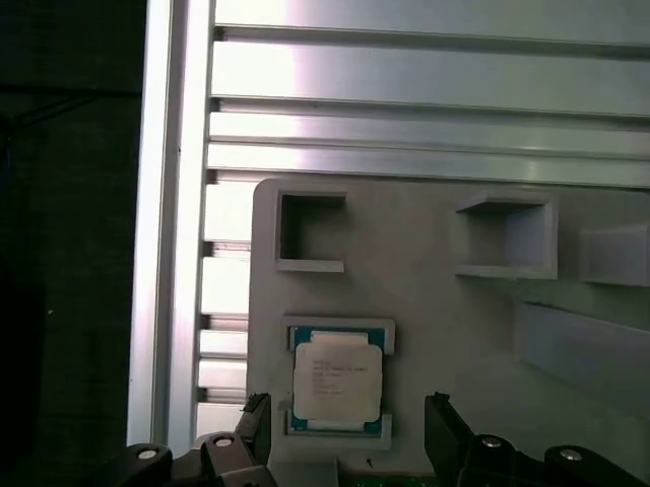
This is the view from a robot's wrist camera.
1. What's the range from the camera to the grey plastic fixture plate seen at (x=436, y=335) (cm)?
Its depth is about 21.3 cm.
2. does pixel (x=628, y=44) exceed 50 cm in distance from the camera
No
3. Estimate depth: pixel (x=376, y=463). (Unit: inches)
The camera is 8.3 in from pixel (x=376, y=463).
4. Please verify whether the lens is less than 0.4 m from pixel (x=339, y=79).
Yes
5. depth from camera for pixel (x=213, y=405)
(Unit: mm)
It's 218 mm away.
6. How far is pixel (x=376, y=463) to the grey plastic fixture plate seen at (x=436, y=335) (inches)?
About 2.9 in.
